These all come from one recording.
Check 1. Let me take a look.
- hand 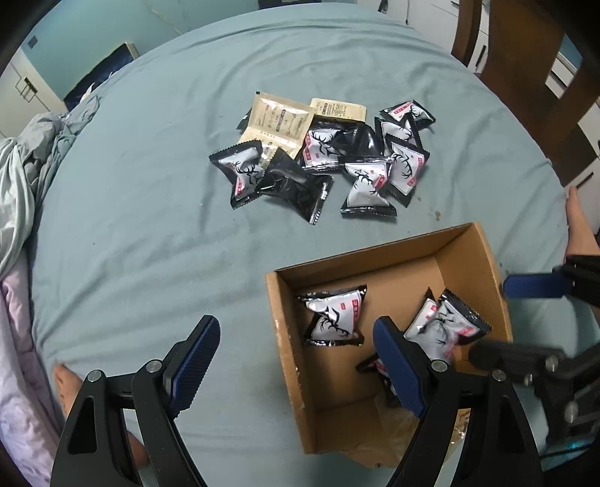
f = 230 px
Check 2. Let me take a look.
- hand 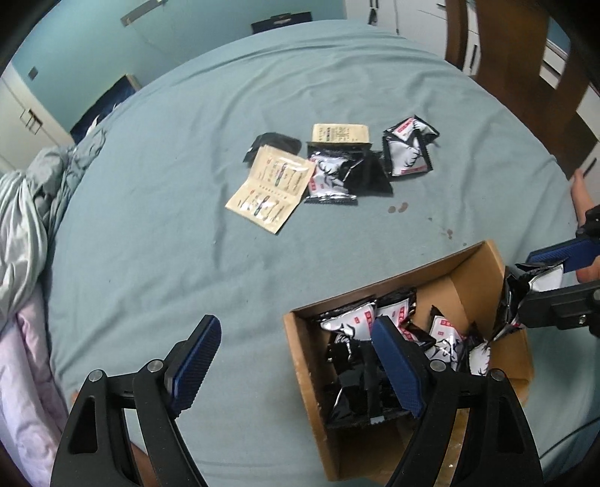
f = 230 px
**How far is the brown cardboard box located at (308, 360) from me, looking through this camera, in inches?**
approx. 6.1 inches

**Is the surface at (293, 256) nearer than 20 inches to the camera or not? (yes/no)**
yes

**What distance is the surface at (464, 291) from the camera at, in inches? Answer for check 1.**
approx. 7.3 inches

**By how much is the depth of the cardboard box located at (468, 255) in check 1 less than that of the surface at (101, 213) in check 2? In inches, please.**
7.3 inches

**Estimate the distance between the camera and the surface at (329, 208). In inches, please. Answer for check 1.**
approx. 9.8 inches

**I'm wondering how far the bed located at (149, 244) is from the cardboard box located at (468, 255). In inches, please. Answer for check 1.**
approx. 14.1 inches

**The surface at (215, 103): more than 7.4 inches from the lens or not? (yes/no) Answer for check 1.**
yes

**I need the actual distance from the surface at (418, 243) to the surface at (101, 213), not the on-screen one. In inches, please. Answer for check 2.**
approx. 22.5 inches

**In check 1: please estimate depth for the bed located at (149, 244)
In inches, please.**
approx. 10.1 inches

